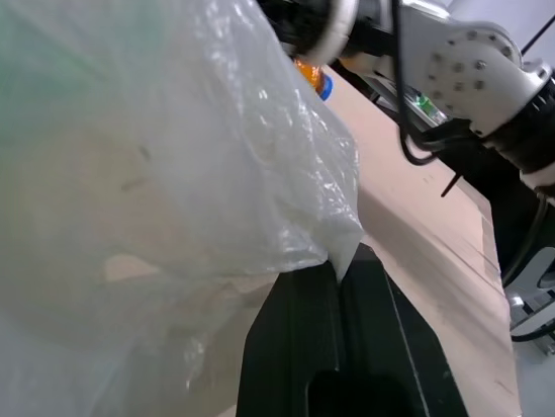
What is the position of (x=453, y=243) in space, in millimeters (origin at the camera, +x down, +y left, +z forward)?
(33, -165, 368)

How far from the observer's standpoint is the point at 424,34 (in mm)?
242

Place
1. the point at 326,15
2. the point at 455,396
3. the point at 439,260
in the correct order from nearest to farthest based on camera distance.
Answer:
the point at 455,396, the point at 326,15, the point at 439,260

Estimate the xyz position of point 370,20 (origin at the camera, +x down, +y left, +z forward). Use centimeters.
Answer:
(-11.0, -5.4, 23.4)

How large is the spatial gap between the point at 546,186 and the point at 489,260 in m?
0.15

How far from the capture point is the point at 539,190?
26.5cm

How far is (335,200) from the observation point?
0.259 feet

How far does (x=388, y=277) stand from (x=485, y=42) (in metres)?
0.22

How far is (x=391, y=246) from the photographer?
281mm

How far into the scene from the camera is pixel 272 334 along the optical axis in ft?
0.21

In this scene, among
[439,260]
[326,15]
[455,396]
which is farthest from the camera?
[439,260]

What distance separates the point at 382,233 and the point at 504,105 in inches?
4.41

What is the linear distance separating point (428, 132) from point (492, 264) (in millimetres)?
192

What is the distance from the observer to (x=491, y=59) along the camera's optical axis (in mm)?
230

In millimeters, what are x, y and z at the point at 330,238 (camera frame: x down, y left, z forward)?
(6, -10, 76)

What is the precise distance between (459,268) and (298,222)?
11.50 inches

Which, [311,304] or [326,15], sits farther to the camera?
[326,15]

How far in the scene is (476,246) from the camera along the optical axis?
395 mm

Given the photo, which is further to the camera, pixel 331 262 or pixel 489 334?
pixel 489 334

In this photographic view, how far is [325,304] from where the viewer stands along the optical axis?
6.6 centimetres

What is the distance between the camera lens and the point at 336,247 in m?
0.08

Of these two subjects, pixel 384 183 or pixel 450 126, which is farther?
pixel 384 183

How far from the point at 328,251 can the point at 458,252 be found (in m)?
0.32
